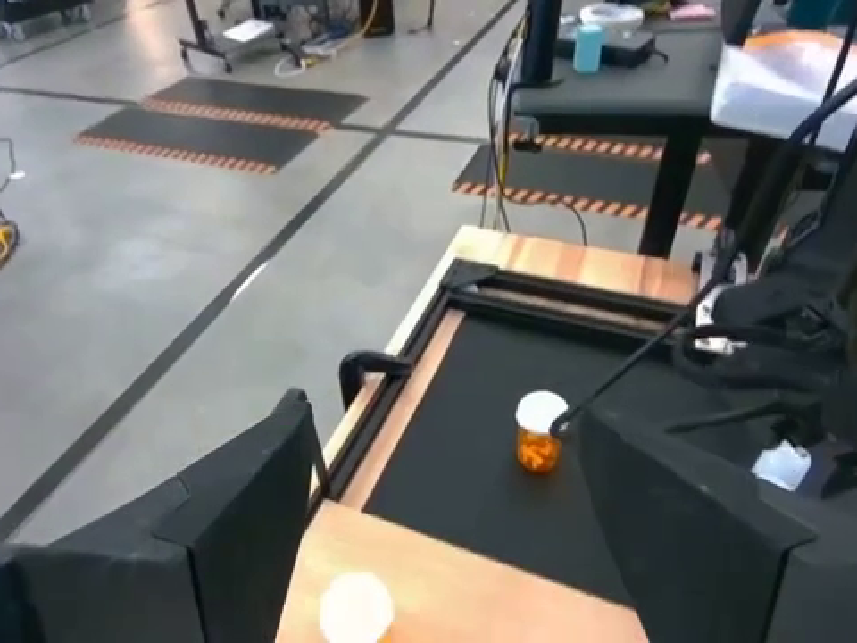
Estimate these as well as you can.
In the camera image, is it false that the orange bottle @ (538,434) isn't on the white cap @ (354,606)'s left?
no

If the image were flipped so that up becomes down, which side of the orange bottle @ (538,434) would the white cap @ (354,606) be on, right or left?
left

